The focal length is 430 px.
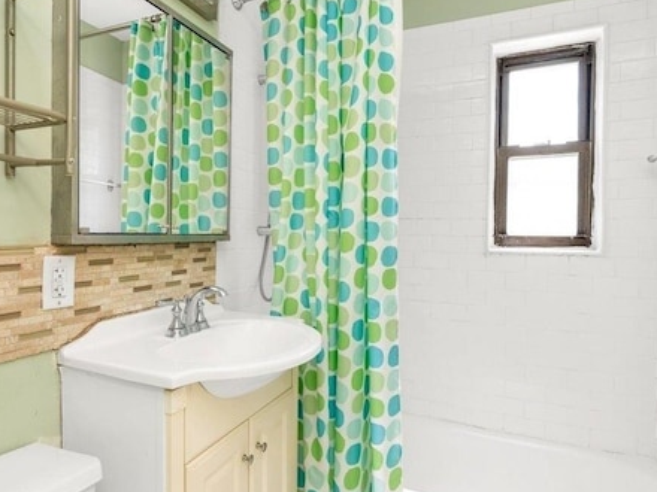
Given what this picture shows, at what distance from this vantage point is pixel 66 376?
106 centimetres

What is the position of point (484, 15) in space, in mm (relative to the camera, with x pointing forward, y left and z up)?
(2138, -772, 1156)

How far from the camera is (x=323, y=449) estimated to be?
1675mm

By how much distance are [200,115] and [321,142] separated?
0.45 meters

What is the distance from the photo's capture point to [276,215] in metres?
1.70

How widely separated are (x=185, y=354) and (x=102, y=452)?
0.32 meters

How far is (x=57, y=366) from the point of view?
3.47 ft

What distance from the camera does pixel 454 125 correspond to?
7.25 ft

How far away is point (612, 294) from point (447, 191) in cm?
85

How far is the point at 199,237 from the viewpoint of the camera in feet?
4.90

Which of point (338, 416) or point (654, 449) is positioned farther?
point (654, 449)

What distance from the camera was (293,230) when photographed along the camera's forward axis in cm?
169

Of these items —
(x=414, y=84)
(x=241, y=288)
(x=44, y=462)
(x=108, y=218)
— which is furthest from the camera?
(x=414, y=84)

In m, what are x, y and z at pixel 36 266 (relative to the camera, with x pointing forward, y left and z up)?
(1.00, 0.70, -0.05)

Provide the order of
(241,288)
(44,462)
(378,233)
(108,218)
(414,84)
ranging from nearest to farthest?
(44,462), (108,218), (378,233), (241,288), (414,84)

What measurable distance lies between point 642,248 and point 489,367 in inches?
33.9

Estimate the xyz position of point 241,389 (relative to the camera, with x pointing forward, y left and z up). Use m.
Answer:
(1.10, 0.22, -0.36)

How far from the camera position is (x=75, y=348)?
108 cm

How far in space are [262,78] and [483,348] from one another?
5.52 feet

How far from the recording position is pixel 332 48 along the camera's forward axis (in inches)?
62.7

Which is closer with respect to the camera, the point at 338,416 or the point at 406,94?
the point at 338,416

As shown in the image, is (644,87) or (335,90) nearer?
(335,90)

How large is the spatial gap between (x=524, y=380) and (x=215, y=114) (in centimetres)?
186
